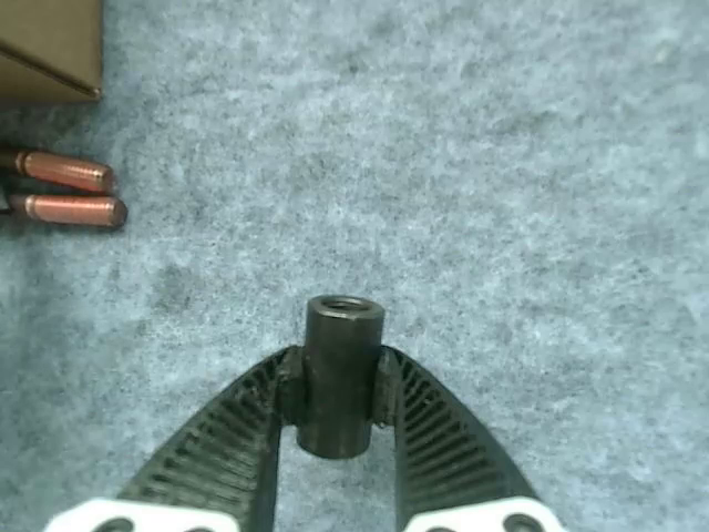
<question>Along the viewing direction, how far away is the upright dark sleeve @ (343,330) (millimetres)?</question>
<answer>Its depth is about 109 mm.</answer>
<question>how far away is point (144,440) from the camera in this shot
(in millimetres)</question>
<answer>Maybe 159 mm.</answer>
<question>please estimate depth for point (213,197)
(in millimetres)</question>
<answer>It's roughly 157 mm from the lens.</answer>
<question>From the camera, how far is point (556,372) (millimetres)?</question>
<answer>Somewhere near 134 mm.</answer>
<question>For point (235,227) and point (602,167), which is farther from the camera?</question>
<answer>I think point (235,227).</answer>
<question>Can you tell if point (43,440) is more than 400 mm away from the camera?</question>
<answer>nope</answer>
<question>Point (43,440) is how far from the upright dark sleeve @ (343,330) (millimetres)?</question>
<answer>Roughly 127 mm.</answer>
<question>What's the length of the vector from point (213,197) to point (235,227) (millimetres)?</question>
<answer>It comes to 12 mm.</answer>
